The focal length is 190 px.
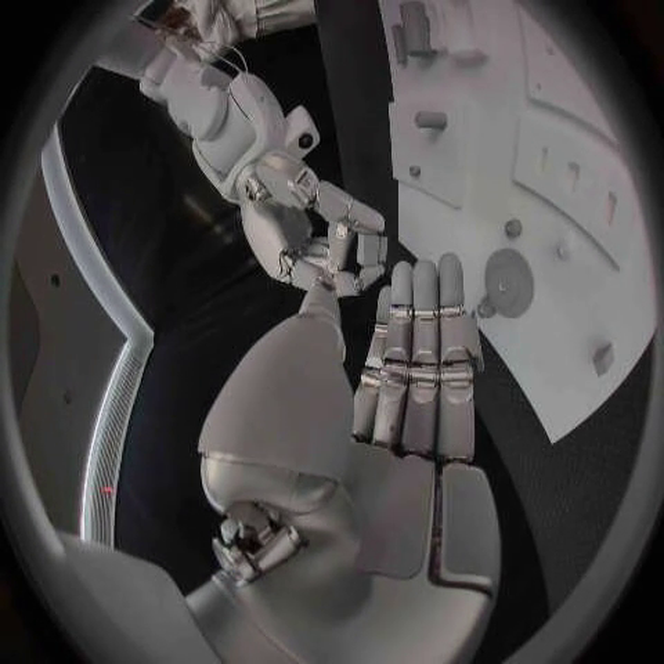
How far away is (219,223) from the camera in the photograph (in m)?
1.05

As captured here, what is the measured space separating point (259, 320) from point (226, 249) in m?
0.53

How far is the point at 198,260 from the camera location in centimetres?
113.1

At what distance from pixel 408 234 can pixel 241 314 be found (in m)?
1.13

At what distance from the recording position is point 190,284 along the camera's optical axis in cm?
120.1

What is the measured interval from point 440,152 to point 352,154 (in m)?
0.32

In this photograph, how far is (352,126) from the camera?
0.33 meters

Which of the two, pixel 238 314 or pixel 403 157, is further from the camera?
pixel 238 314

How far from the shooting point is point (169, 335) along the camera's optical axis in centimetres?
128.1

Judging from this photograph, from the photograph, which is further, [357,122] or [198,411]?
[198,411]

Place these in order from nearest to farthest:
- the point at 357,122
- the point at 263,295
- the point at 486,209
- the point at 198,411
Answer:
the point at 486,209, the point at 357,122, the point at 198,411, the point at 263,295

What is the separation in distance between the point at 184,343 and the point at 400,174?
1575 mm

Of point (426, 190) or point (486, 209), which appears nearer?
point (486, 209)

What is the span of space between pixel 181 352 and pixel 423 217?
5.156 feet

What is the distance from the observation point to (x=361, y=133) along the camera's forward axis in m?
0.31

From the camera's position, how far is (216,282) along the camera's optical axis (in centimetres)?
127.3

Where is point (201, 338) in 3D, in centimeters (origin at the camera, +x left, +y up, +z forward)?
(95.3, -2.9, 114.7)

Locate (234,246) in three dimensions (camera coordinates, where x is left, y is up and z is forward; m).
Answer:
(0.712, 0.489, 1.173)

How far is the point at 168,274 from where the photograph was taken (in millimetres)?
1083

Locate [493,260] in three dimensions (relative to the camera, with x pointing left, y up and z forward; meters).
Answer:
(-0.166, 0.061, 0.152)

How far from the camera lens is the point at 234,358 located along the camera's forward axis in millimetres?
979

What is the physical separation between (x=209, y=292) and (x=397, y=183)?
1.51 m

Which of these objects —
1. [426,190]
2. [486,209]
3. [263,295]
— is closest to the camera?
[486,209]
